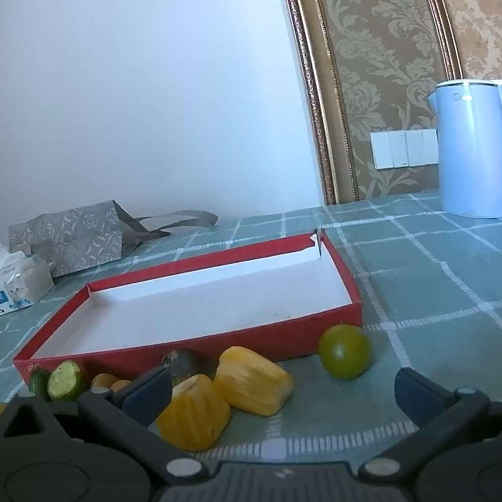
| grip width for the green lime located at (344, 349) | 33 millimeters. |
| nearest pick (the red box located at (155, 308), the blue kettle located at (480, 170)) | The red box. |
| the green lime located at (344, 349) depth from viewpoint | 206 millimeters. |
